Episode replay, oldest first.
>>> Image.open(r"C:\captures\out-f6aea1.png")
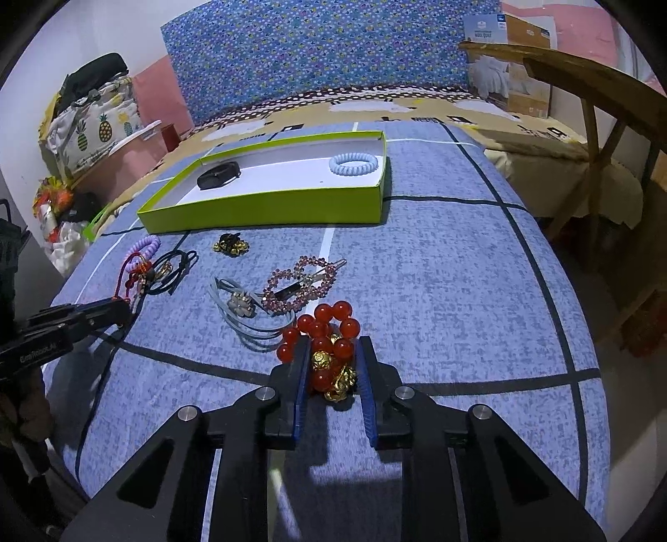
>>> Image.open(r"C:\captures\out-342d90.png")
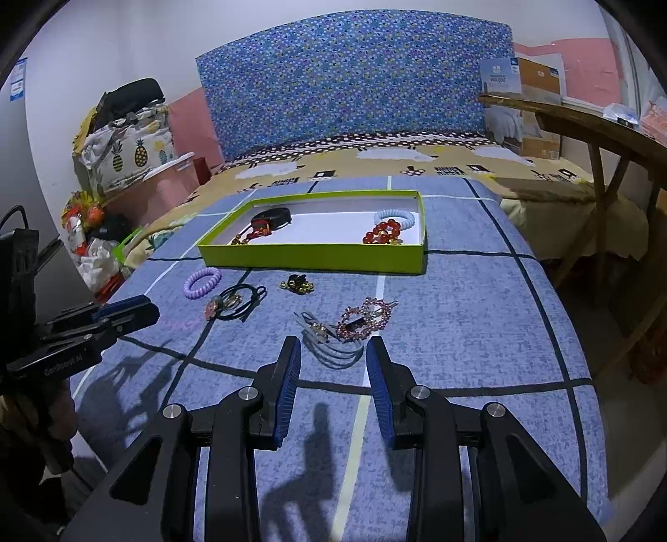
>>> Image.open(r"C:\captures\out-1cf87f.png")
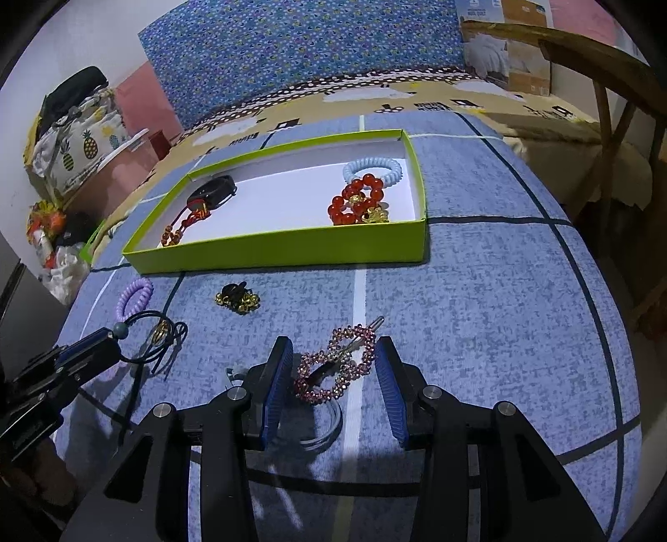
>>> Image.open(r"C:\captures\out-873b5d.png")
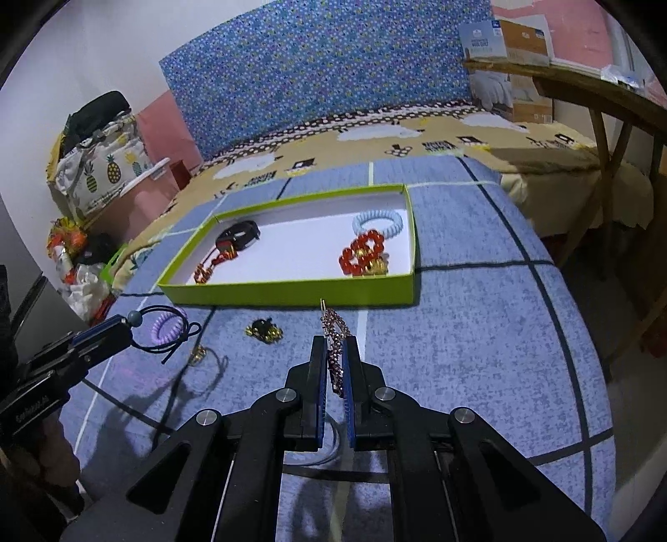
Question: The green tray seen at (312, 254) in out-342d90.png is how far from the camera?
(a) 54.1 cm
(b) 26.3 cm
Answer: (b) 26.3 cm

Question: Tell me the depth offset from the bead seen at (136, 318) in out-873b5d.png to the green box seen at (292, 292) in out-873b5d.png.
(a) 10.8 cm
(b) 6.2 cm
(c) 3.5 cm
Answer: (b) 6.2 cm

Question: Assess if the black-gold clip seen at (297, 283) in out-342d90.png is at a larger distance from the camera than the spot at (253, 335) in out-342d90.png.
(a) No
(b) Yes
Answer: (b) Yes

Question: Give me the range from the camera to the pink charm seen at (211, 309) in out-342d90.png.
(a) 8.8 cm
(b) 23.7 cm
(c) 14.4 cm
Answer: (b) 23.7 cm

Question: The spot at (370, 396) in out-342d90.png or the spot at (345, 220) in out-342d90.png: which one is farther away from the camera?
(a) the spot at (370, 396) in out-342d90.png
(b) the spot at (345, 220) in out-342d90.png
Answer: (b) the spot at (345, 220) in out-342d90.png

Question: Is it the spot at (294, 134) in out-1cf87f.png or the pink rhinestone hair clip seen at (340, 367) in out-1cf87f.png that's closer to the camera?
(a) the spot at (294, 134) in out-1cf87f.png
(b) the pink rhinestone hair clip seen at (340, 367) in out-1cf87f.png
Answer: (b) the pink rhinestone hair clip seen at (340, 367) in out-1cf87f.png

